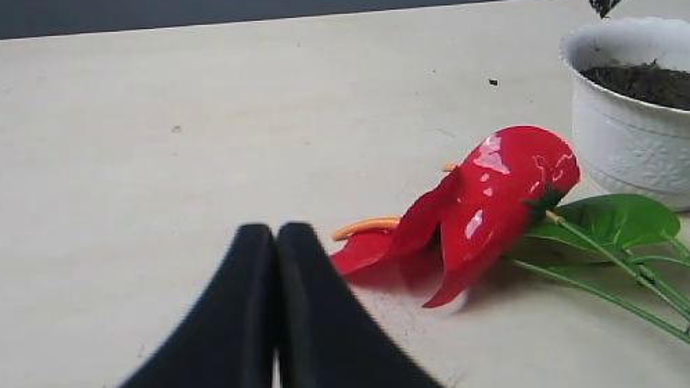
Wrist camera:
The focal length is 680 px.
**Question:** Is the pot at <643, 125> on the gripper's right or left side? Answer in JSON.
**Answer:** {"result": "right"}

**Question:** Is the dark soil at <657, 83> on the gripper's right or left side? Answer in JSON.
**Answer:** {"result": "right"}

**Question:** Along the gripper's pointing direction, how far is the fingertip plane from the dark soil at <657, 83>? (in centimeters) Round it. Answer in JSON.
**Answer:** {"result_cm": 33}

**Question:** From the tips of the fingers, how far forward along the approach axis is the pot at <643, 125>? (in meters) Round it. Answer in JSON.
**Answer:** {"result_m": 0.27}

